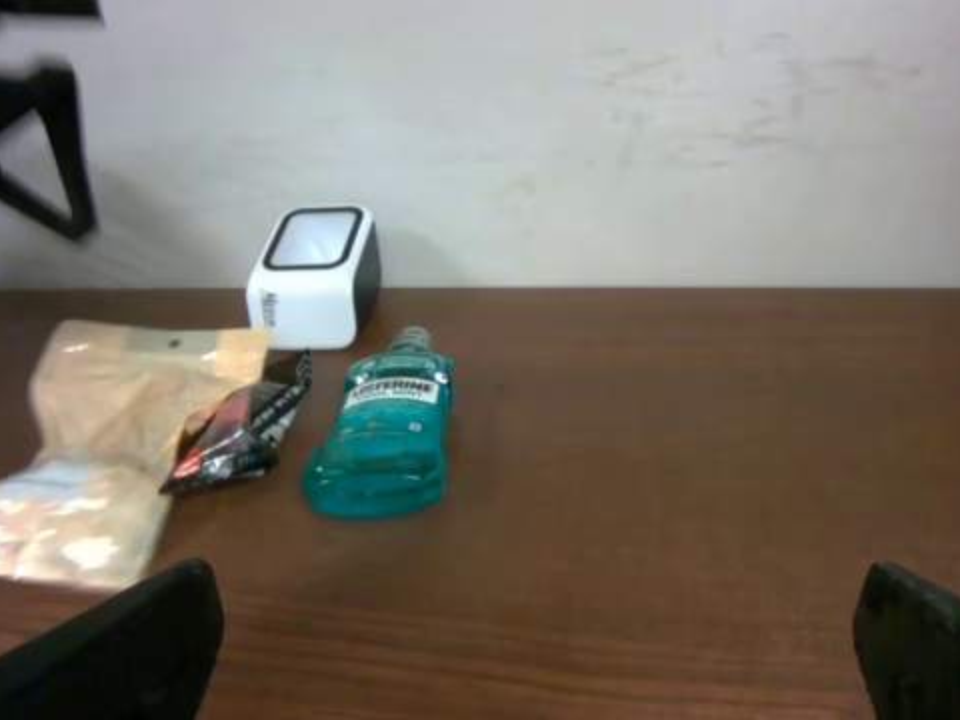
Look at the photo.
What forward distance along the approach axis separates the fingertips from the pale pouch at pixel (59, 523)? 6.4 in.
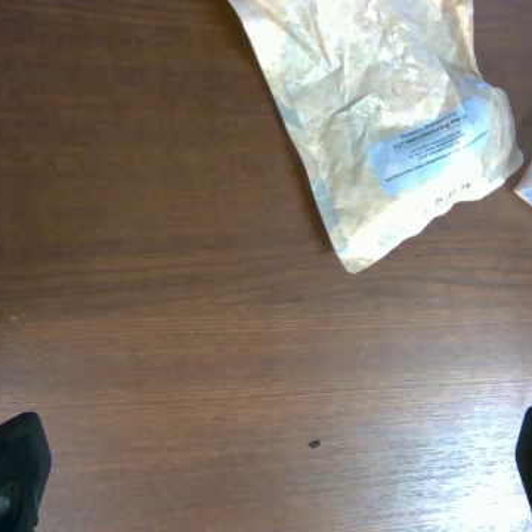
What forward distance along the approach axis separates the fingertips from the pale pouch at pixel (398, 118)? 8.8 in.
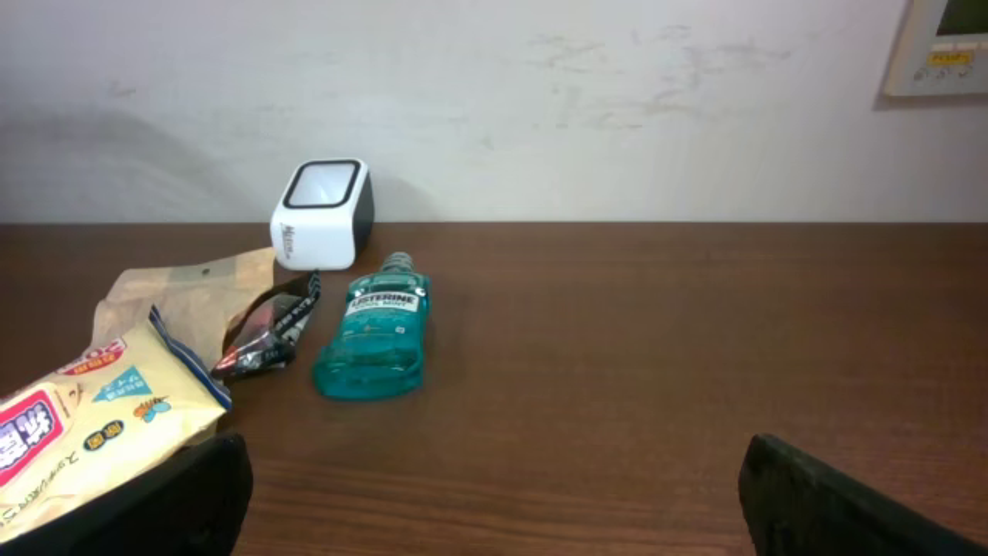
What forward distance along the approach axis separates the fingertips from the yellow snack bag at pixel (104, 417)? 5.9 in.
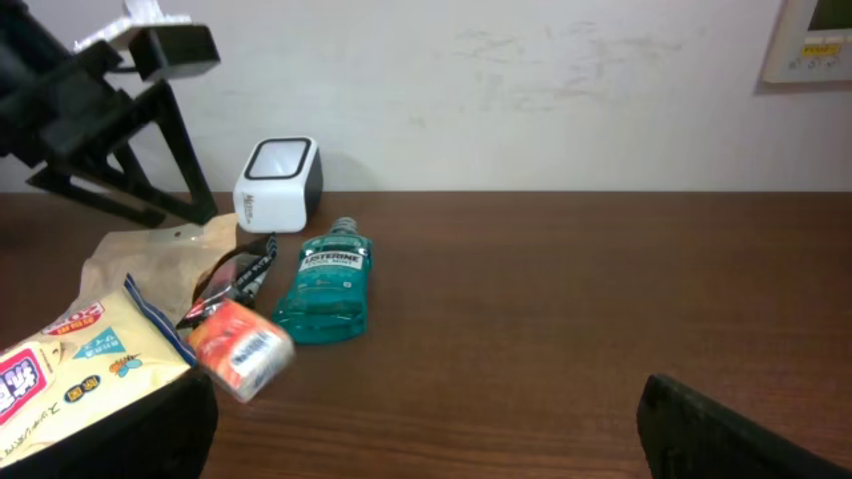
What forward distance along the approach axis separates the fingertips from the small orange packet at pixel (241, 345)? 7.3 in.
